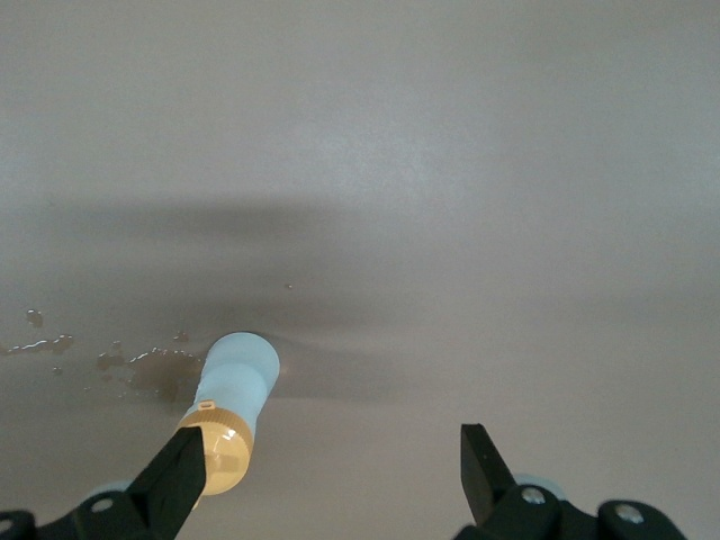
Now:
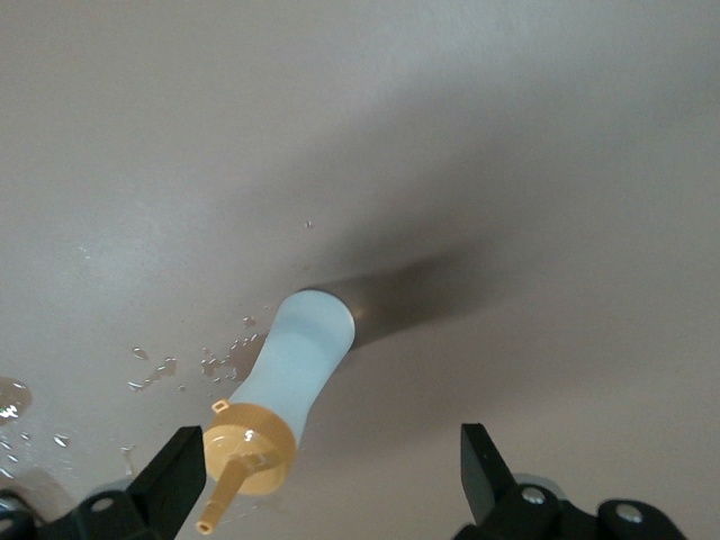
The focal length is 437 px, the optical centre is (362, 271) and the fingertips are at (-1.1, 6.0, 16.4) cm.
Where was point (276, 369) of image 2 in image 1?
[243, 391]
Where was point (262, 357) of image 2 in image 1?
[222, 375]
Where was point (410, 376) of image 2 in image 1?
[296, 437]
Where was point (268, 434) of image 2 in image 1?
[245, 442]
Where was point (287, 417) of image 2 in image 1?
[252, 434]
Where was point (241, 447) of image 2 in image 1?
[219, 445]
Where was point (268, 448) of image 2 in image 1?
[243, 453]
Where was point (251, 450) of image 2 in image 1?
[228, 451]
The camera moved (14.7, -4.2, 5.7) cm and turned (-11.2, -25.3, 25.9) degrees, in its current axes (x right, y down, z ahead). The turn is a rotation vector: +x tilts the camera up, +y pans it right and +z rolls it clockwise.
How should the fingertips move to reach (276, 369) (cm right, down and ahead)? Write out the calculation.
Same point in image 1: (243, 391)
Lens distortion: small
With the camera's turn undone = (243, 391) rotated by (11.2, 25.3, -25.9) degrees = (478, 300)
Disparity in x = 478 − 276 = 202 px
Pixels from centre = 478 − 362 = 116 px
Depth = (focal length × move right − pixels from centre × move ahead) / disparity = (437 × 14.7 − 116 × 5.7) / 202 = (6423.9 − 661.2) / 202 = 5762.7 / 202 = 28.5 cm
Right of the camera = (x − centre x) × depth / focal length = (276 − 362) × 28.5 / 437 = -5.6 cm
Down from the camera = (y − centre y) × depth / focal length = (369 − 271) × 28.5 / 437 = 6.4 cm
From the fingertips = (right, down, depth) − fingertips = (-5.6, 6.4, 28.5) − (-1.1, 6.0, 16.4) = (-4.5, 0.4, 12.1) cm
Between the fingers? no
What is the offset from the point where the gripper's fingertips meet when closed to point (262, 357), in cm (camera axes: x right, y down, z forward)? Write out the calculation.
Same point in image 1: (222, 375)
Lens distortion: small
With the camera's turn undone = (222, 375) rotated by (11.2, 25.3, -25.9) degrees = (453, 293)
Disparity in x = 453 − 262 = 191 px
Pixels from centre = 453 − 362 = 91 px
Depth = (focal length × move right − pixels from centre × move ahead) / disparity = (437 × 14.7 − 91 × 5.7) / 191 = (6423.9 − 518.7) / 191 = 5905.2 / 191 = 30.9 cm
Right of the camera = (x − centre x) × depth / focal length = (262 − 362) × 30.9 / 437 = -7.1 cm
Down from the camera = (y − centre y) × depth / focal length = (357 − 271) × 30.9 / 437 = 6.1 cm
From the fingertips = (right, down, depth) − fingertips = (-7.1, 6.1, 30.9) − (-1.1, 6.0, 16.4) = (-6.0, 0.1, 14.5) cm
Between the fingers? no
